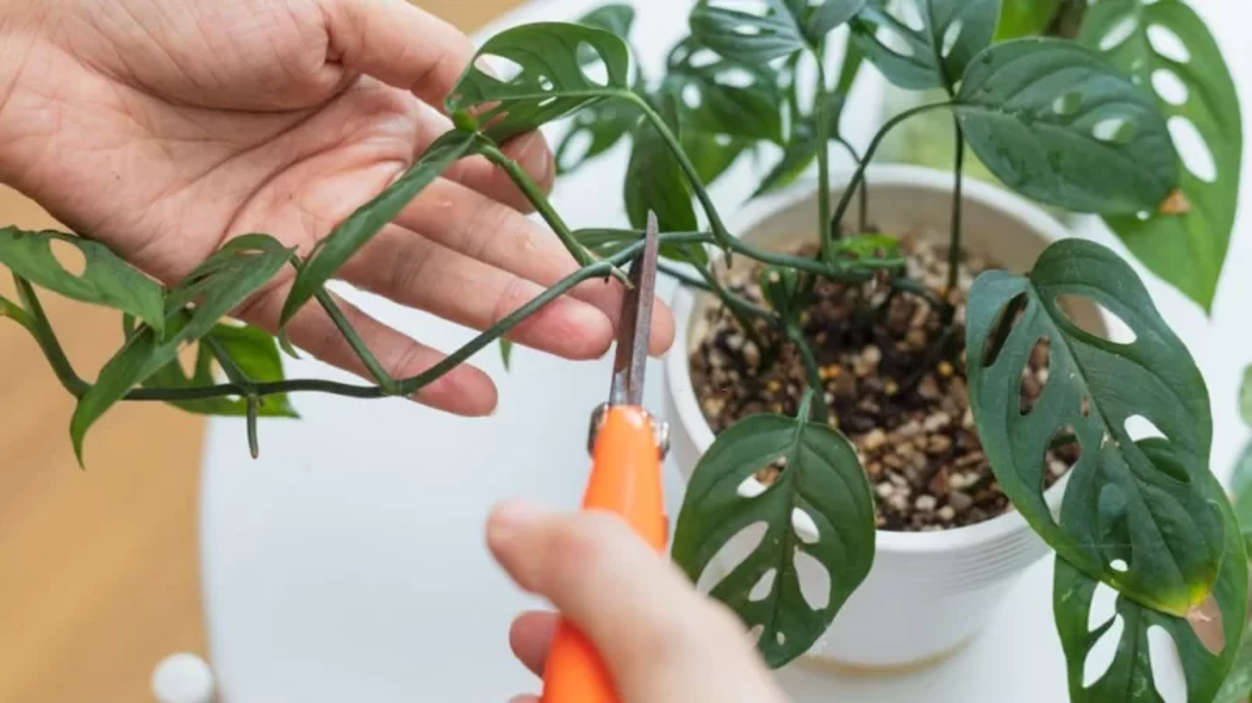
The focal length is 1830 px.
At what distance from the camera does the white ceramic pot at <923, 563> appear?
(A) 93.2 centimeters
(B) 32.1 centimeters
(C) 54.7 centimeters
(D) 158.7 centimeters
(C)
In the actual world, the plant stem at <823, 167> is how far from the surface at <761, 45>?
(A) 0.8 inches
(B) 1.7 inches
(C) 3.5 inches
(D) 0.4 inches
(B)
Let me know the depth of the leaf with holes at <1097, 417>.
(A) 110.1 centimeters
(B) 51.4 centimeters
(B)
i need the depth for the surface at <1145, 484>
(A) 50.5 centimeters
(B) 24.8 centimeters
(A)
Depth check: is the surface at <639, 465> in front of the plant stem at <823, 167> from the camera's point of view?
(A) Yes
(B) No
(A)
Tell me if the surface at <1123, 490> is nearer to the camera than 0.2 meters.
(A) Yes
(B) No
(B)
